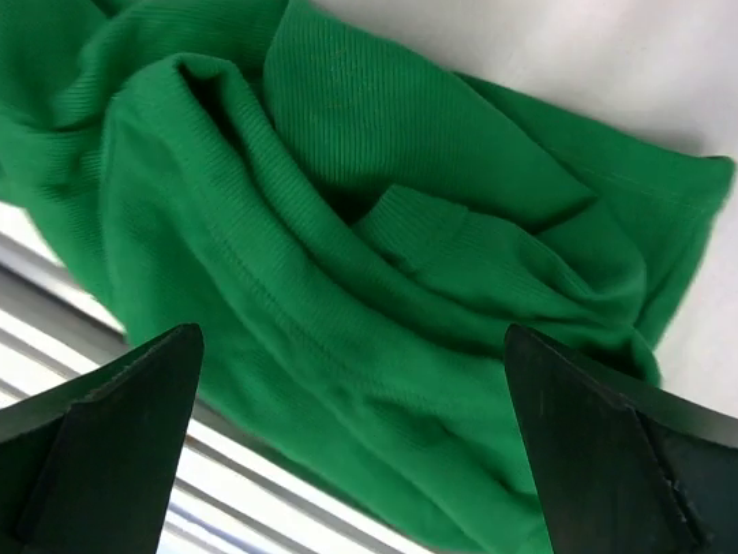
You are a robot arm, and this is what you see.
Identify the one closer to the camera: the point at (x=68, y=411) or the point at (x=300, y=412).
the point at (x=68, y=411)
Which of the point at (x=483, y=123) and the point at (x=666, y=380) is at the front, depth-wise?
the point at (x=483, y=123)
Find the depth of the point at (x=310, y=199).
15.5 cm
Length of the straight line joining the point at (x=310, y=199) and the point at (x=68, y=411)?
8.8 cm
